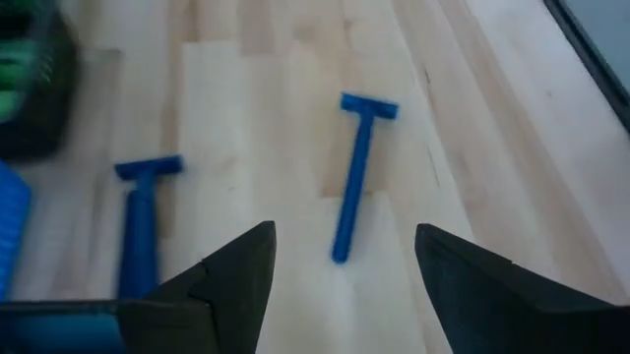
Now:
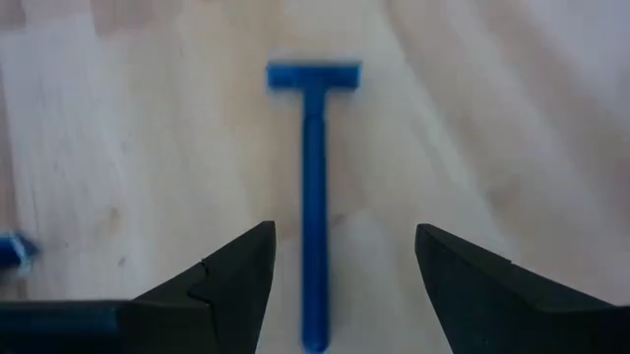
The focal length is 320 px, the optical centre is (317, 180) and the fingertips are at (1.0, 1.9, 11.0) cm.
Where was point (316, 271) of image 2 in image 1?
[349, 215]
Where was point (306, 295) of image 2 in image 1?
[340, 227]
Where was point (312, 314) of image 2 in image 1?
[341, 238]
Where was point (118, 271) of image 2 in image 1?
[228, 194]
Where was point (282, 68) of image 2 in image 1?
[349, 97]
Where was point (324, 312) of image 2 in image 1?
[348, 239]
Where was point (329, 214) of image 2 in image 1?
[361, 189]
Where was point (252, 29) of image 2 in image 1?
[333, 69]
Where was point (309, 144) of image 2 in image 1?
[359, 143]
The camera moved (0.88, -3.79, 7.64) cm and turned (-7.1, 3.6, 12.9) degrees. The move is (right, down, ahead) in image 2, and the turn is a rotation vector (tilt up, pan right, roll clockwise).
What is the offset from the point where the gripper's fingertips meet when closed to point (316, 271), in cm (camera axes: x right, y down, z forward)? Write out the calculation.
Match in image 1: (349, 215)
Lens distortion: small
With the camera's turn undone = (349, 215) rotated by (7.1, -3.6, -12.9) degrees = (331, 170)
Disparity in y = 170 - 271 = -101 px
Pixels from centre = 170 - 180 = -10 px
Depth = (focal length · move down - pixels from centre · move ahead) / disparity = (320 · (-3.79) - (-10) · 7.64) / (-101) = (-1212.8 - (-76.4)) / (-101) = -1136.4 / (-101) = 11.3 cm
Right of the camera = (x - centre x) · depth / focal length = (316 - 317) · 11.3 / 320 = 0.0 cm
Down from the camera = (y - centre y) · depth / focal length = (271 - 180) · 11.3 / 320 = 3.2 cm
From the fingertips = (right, down, depth) - fingertips = (0.0, 3.2, 11.3) - (1.0, 1.9, 11.0) = (-1.0, 1.3, 0.3) cm
Would closing now pinch that exact spot? maybe
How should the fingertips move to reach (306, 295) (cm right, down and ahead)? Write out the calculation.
Match in image 1: (340, 227)
Lens distortion: small
With the camera's turn undone = (340, 227) rotated by (7.1, -3.6, -12.9) degrees = (325, 183)
Disparity in y = 183 - 295 = -112 px
Pixels from centre = 183 - 180 = 3 px
Depth = (focal length · move down - pixels from centre · move ahead) / disparity = (320 · (-3.79) - 3 · 7.64) / (-112) = (-1212.8 - 22.92) / (-112) = -1235.72 / (-112) = 11.0 cm
Right of the camera = (x - centre x) · depth / focal length = (306 - 317) · 11.0 / 320 = -0.4 cm
Down from the camera = (y - centre y) · depth / focal length = (295 - 180) · 11.0 / 320 = 4.0 cm
From the fingertips = (right, down, depth) - fingertips = (-0.4, 4.0, 11.0) - (1.0, 1.9, 11.0) = (-1.4, 2.1, 0.0) cm
Would closing now pinch that exact spot? no
